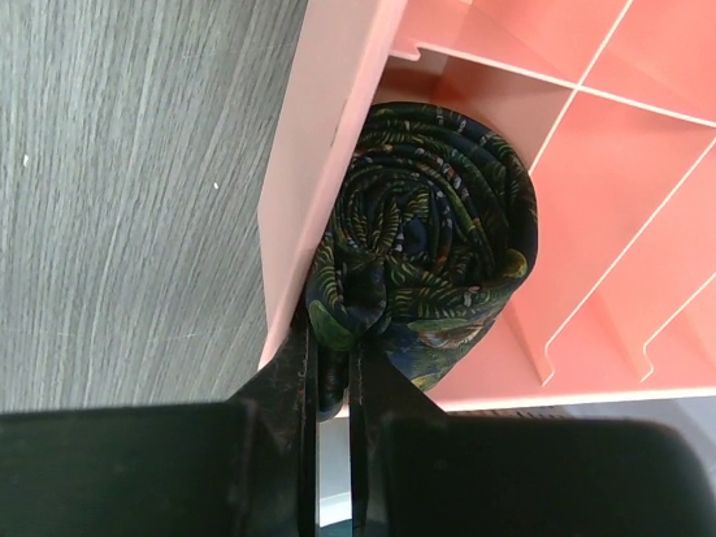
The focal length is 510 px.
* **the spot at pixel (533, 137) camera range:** 5.7 in
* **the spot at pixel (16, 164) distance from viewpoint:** 6.8 in
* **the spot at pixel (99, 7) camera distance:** 5.8 in
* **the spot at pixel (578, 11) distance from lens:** 5.1 in
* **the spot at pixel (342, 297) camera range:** 4.6 in
